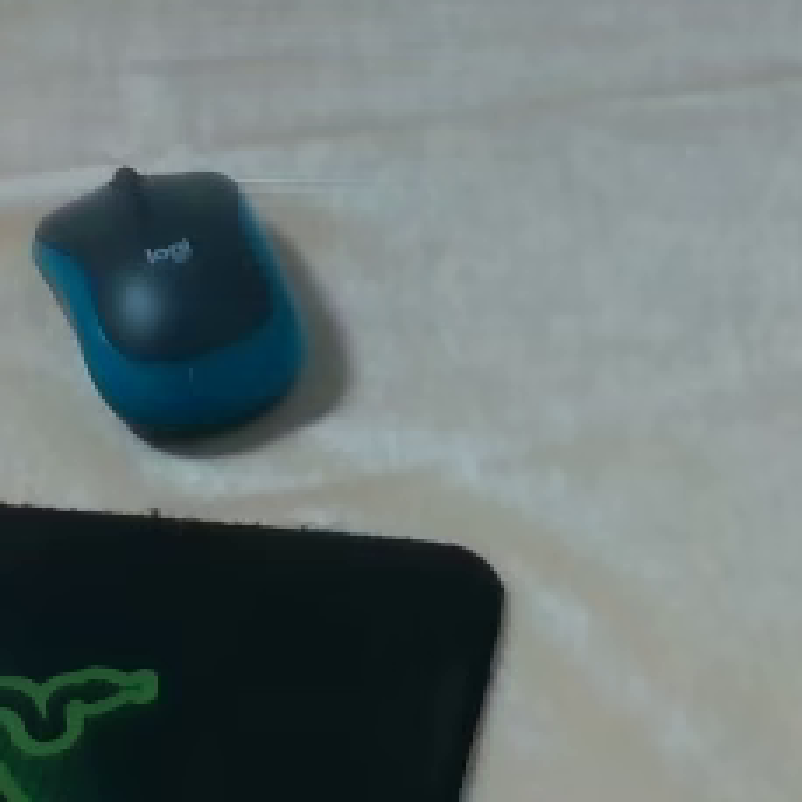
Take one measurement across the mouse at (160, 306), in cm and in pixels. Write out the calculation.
True size ≈ 5.4 cm
Opposite edges: (83, 344), (275, 251)
Size in pixels = sqrt((275 - 83)^2 + (344 - 251)^2) = 213 px
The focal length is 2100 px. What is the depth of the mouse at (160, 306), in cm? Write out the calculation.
Depth = focal length * true size / size in pixels = 2100 * 5.4 / 213 = 53.2 cm
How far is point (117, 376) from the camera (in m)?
0.509
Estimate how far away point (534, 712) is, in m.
0.465
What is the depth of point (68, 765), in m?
0.457
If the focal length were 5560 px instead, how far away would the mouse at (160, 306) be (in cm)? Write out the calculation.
Depth = focal length * true size / size in pixels = 5560 * 5.4 / 213 = 141.0 cm
